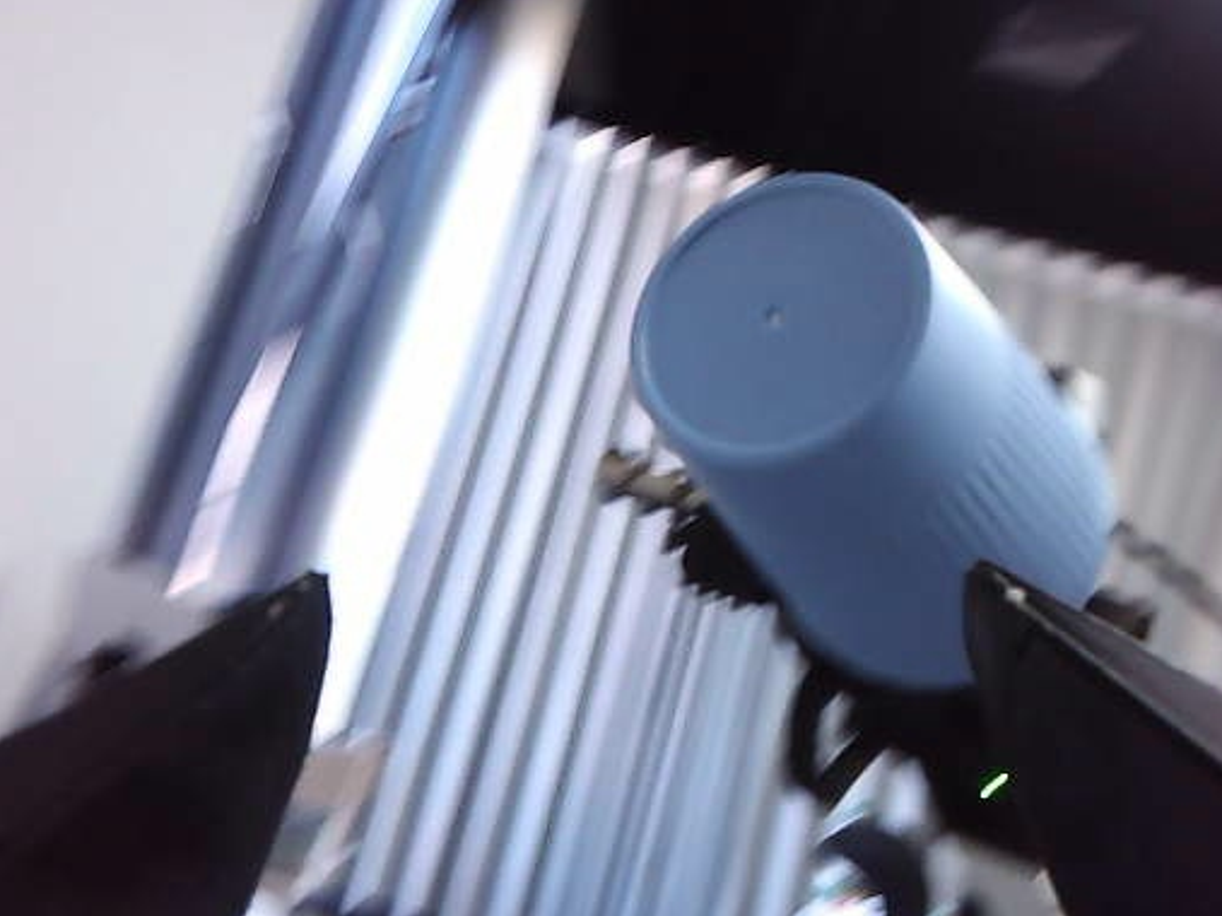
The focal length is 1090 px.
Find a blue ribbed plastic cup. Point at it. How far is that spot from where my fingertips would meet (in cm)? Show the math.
Where the fingertips would meet: pixel (648, 603), depth ≈ 13.3 cm
Blue ribbed plastic cup: pixel (842, 391), depth ≈ 21.4 cm
Forward = object depth − fingertip depth = 21.4 − 13.3 = 8.1 cm
Right of the fingertips ≈ 3.8 cm
Down from the fingertips ≈ -2.5 cm
Total distance = √(forward² + right² + down²) = √(8.1² + 3.8² + (-2.5)²) = 9.3 cm
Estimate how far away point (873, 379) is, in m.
0.211
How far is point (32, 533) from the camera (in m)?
1.358
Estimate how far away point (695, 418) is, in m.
0.231
